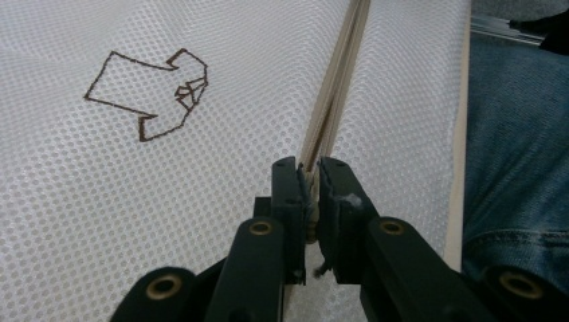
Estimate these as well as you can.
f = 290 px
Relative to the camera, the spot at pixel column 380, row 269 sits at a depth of 6.2 cm.
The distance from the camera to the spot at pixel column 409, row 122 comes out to 15.8 cm.
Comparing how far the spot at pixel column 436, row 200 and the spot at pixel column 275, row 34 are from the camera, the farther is the spot at pixel column 275, row 34.
